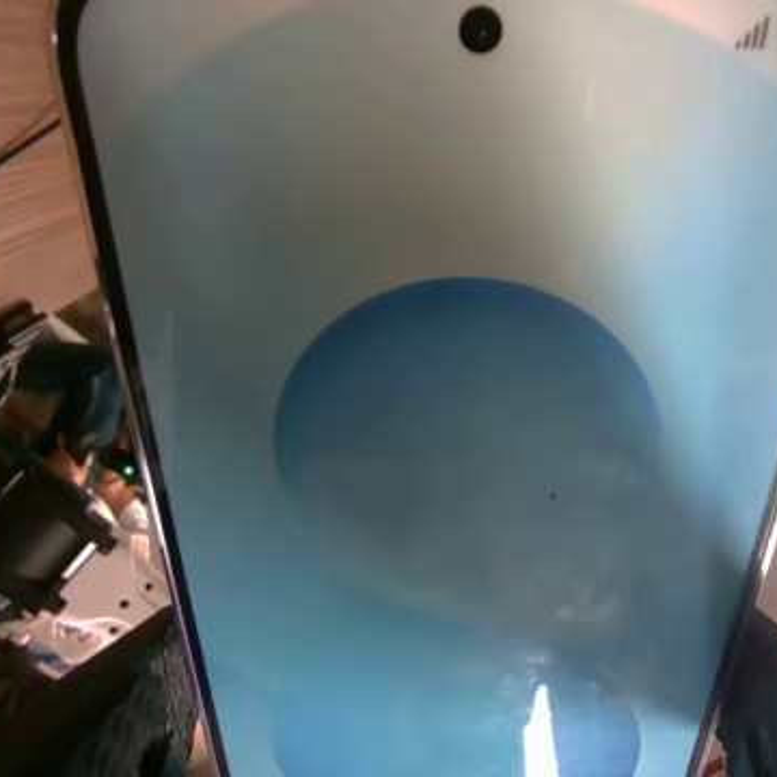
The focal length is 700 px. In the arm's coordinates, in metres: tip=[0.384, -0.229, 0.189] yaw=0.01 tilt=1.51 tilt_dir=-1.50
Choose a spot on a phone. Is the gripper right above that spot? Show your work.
Phone: pixel (480, 389)
Where the gripper would land: left of the image
Gap right in the image ≈ 0.032 m
Gap up in the image ≈ 0.011 m
Image right, in the arm's axes = (cos(yaw), sin(yaw)) = (cos(0.01), sin(0.01)) = (1.000, 0.010)
Image up, in the arm's axes = (-sin(yaw), cos(yaw)) = (-0.010, 1.000)
Move = gap right × image right + gap up × image up = 0.032 × (1.000, 0.010) + 0.011 × (-0.010, 1.000) = (0.032, 0.011) m
Goal = tip + move = (0.384, -0.229) + (0.032, 0.011) = (0.416, -0.218) m
Length of the move = √(0.032² + 0.011²) = 0.034 m
Lined up (within 0.02 m)? 0.034 ≥ 0.02, so no
